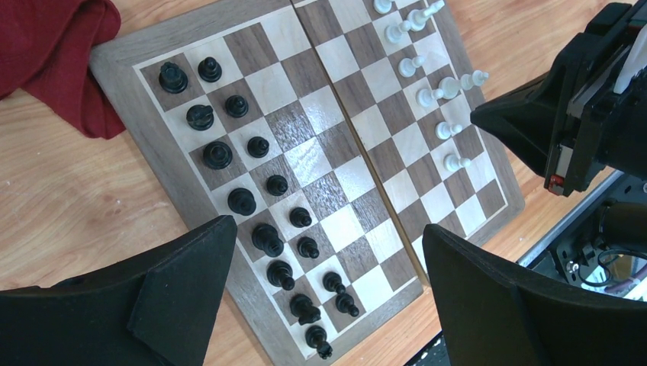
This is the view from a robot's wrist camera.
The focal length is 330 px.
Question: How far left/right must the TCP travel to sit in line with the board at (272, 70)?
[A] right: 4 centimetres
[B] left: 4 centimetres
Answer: B

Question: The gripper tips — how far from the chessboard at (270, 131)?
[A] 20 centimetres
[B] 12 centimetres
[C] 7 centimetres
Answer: B

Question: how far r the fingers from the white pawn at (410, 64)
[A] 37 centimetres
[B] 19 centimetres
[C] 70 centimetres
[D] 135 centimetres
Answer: B

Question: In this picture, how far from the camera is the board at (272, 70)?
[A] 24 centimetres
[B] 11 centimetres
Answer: A

